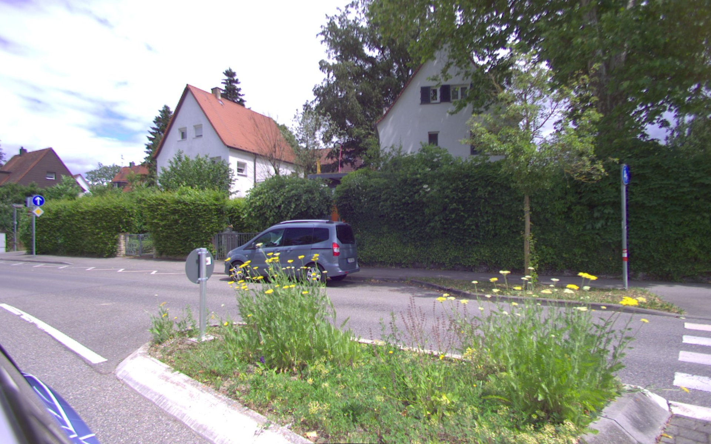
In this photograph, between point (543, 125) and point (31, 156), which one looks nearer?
point (543, 125)

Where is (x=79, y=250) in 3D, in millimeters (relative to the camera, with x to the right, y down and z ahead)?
(-15190, 1615, 20763)

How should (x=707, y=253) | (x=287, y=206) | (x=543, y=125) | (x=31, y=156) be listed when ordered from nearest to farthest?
(x=543, y=125), (x=707, y=253), (x=287, y=206), (x=31, y=156)

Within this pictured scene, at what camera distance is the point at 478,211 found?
1138 cm

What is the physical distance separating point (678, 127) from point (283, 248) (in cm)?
1692

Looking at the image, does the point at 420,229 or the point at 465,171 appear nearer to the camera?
the point at 465,171

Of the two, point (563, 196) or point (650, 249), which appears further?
point (563, 196)

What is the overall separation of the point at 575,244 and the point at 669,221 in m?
2.12

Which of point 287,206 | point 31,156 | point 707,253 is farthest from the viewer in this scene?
point 31,156

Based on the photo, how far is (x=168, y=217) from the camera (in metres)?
17.4

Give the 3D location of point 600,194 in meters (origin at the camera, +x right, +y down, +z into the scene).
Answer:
(6.68, -0.68, 9.87)

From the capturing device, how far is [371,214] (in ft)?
42.3

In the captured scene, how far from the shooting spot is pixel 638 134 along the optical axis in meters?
10.6

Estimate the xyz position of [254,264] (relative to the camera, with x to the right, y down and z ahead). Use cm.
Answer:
(-271, 121, 1047)

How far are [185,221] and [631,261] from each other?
16527 mm

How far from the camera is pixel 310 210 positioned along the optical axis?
13792 millimetres

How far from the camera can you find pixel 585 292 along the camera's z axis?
7.96m

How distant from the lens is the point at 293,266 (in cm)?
1000

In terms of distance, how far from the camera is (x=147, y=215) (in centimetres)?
2125

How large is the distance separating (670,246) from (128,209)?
73.6 feet

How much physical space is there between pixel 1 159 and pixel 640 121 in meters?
71.4

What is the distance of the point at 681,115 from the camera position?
30.4 ft

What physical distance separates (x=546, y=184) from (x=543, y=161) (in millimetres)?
588
